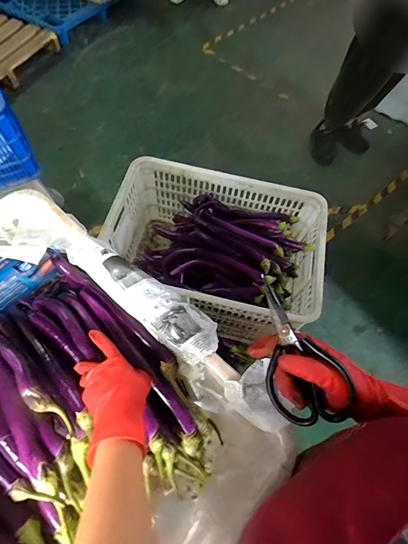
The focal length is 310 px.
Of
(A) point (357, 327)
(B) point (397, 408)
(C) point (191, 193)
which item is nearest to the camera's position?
(B) point (397, 408)

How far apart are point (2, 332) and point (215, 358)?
0.414 meters

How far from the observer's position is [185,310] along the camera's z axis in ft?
1.566

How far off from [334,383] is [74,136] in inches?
95.89

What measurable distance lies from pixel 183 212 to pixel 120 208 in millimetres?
300

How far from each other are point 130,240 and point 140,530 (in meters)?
0.879

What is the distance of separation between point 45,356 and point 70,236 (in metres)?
0.210

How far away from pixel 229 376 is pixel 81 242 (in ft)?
1.032

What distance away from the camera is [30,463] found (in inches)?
17.04

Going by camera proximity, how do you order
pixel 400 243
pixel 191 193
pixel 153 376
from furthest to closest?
pixel 400 243
pixel 191 193
pixel 153 376

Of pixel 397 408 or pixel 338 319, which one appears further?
pixel 338 319

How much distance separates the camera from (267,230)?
94.1 centimetres

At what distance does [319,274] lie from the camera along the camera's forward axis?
80.5cm

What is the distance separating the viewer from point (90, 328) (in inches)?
21.90

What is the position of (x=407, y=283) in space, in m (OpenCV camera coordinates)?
(0.839, 0.048, 1.283)

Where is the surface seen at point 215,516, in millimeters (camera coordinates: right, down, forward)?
(14, 292, 372)

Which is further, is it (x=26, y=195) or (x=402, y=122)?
(x=402, y=122)

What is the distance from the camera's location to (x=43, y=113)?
2163 mm

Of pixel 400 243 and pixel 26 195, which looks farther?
pixel 400 243

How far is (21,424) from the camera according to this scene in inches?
17.96

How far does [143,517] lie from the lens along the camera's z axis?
0.310 meters

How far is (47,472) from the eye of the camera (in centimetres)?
42.5

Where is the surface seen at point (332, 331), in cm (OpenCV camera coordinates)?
(55.9, 25.7, 135.7)
